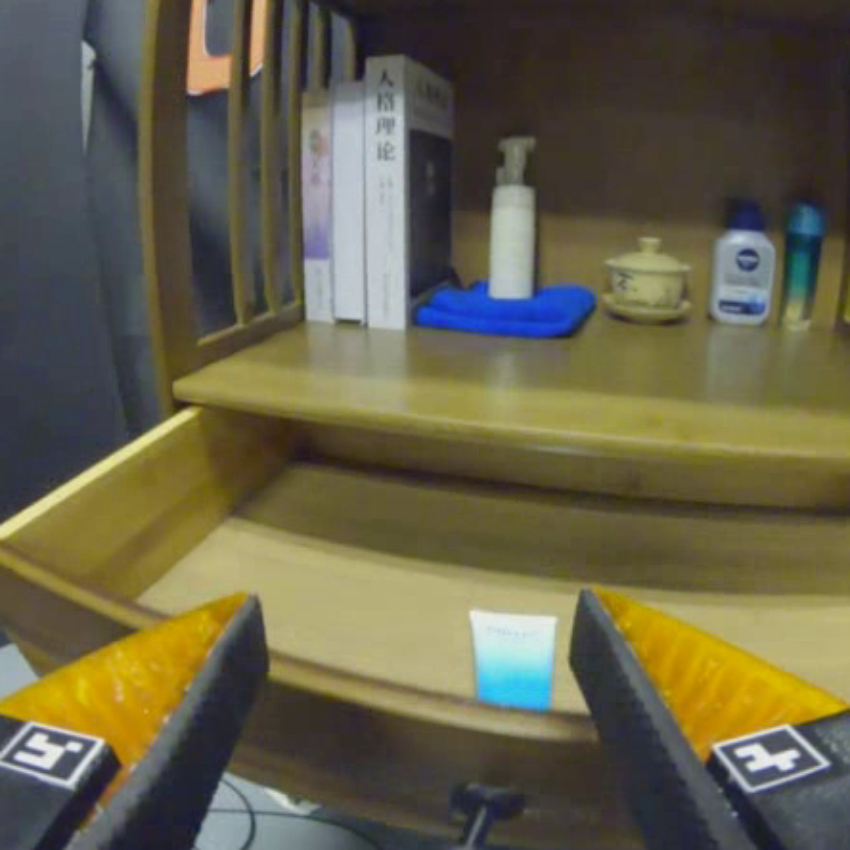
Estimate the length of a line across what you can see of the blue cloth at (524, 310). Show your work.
Real size: about 15.1 cm
Edge pixels: (418, 309), (590, 312)
Size in pixels = sqrt((590 - 418)^2 + (312 - 309)^2) = 172 px
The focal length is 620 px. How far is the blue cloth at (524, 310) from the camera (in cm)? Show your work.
Distance from the camera = focal length * real size / size in pixels = 620 * 15.1 / 172 = 54.4 cm
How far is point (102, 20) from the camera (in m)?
0.958
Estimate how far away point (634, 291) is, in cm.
54.4
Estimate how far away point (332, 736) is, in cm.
15.9
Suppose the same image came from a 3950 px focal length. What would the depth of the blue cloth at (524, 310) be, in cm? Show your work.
Distance from the camera = focal length * real size / size in pixels = 3950 * 15.1 / 172 = 346.8 cm
